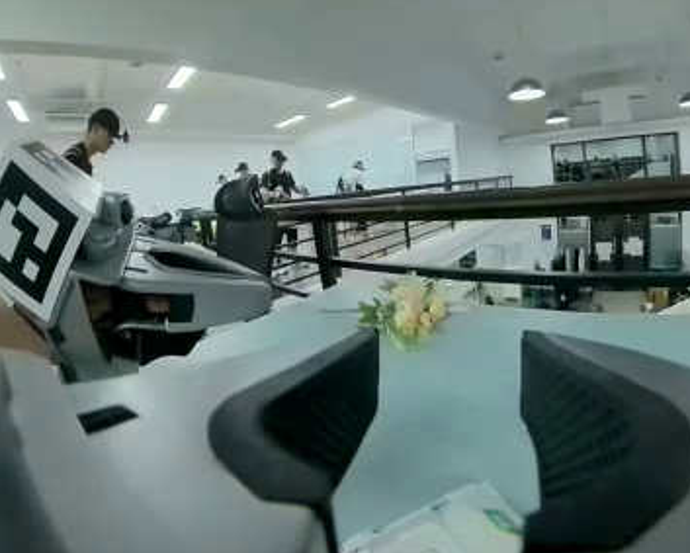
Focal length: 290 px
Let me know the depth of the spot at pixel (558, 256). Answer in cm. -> 557.2cm.
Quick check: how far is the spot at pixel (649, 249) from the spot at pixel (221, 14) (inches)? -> 334.0in.
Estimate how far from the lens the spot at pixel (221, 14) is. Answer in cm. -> 196.6cm.
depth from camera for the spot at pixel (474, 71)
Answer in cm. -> 390.3cm.
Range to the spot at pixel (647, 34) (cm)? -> 174.6cm.
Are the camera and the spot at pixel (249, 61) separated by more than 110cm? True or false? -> True.
